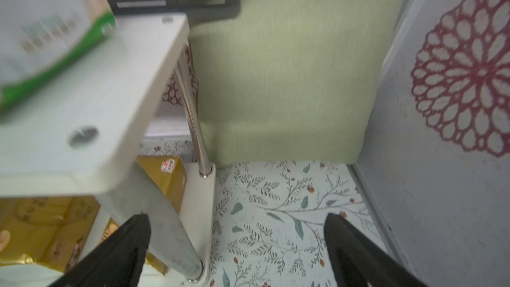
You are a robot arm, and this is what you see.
the white tissue pack along-axis offset from the gripper tips	7.1 centimetres
lateral correction for the white tissue pack	Left
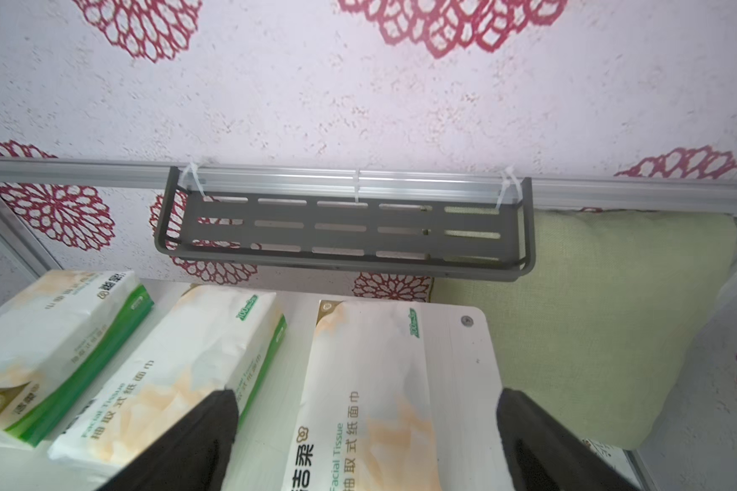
the white tissue pack at (x=39, y=348) along-axis offset from the gripper tips	9.7 centimetres
lateral correction for the white tissue pack at (x=39, y=348)	Left
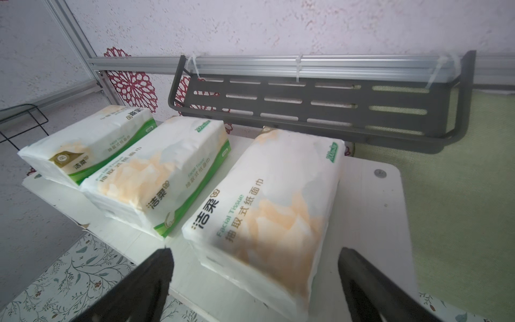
the inner white pack at (x=147, y=186) along-axis offset from the gripper tips	6.8 centimetres
lateral correction for the inner white pack at (x=147, y=186)	Left
